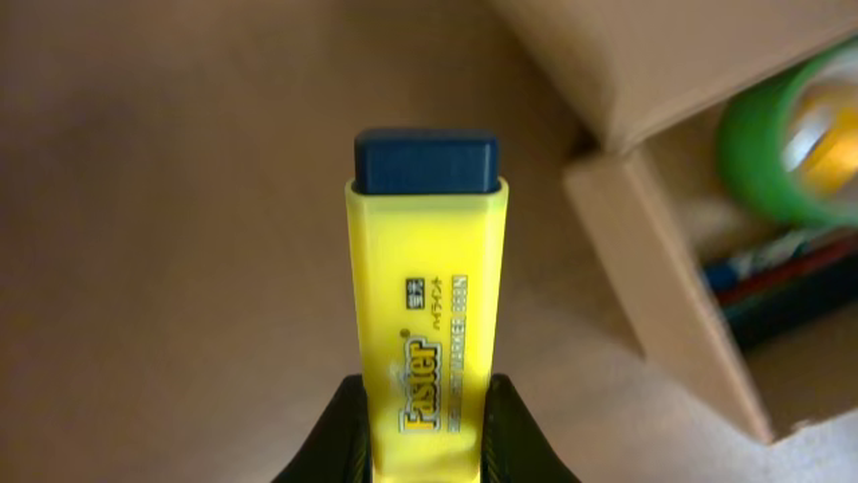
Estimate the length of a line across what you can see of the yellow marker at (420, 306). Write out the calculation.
Actual size ≈ 2.4 cm
Edge pixels: (357, 306), (496, 306)
Size in the image = 496 - 357 = 139 px
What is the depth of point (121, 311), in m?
0.298
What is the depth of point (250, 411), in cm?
29.6
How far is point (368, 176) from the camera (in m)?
0.068
